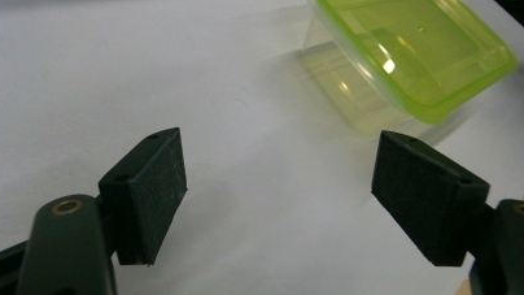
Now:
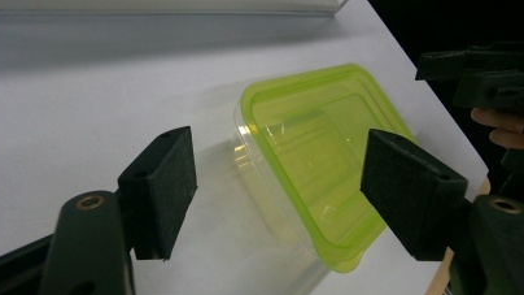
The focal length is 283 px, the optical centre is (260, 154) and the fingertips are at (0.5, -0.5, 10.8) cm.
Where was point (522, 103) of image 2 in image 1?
out of view
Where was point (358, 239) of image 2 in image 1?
[450, 100]
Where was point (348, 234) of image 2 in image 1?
[440, 98]
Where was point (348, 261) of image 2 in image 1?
[438, 116]
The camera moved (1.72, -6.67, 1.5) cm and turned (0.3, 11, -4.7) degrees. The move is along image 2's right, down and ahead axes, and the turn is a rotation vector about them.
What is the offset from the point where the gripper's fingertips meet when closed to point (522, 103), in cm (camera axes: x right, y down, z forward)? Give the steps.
Same point in image 1: out of view, so can't triangulate
Estimated depth ≈ 21.2 cm
Right of the camera ≈ 19.8 cm
Down from the camera ≈ -3.9 cm
Offset = (right, down, depth) − fingertips = (19.8, -3.9, 21.2) − (0.5, -0.5, 10.8) = (19.3, -3.4, 10.4) cm
Would closing now pinch that exact spot? no
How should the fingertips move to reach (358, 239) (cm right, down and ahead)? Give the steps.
Same point in image 1: (450, 100)
Lens distortion: small
Without the rotation = (450, 100) rotated by (-0.3, -11, 4.7) degrees = (383, 119)
Parallax in y = 119 − 239 = -120 px
Pixels from centre = 119 − 154 = -35 px
Depth = (focal length × move down − pixels from centre × move ahead) ÷ parallax = (283 × (-6.67) − (-35) × 1.5) ÷ (-120) = (-1887.61 − (-52.5)) ÷ (-120) = -1835.11 ÷ (-120) = 15.3 cm
Right of the camera = (x − centre x) × depth ÷ focal length = (358 − 260) × 15.3 ÷ 283 = 5.3 cm
Down from the camera = (y − centre y) × depth ÷ focal length = (239 − 154) × 15.3 ÷ 283 = 4.6 cm
Offset = (right, down, depth) − fingertips = (5.3, 4.6, 15.3) − (0.5, -0.5, 10.8) = (4.8, 5.1, 4.5) cm
Would closing now pinch that exact spot? no
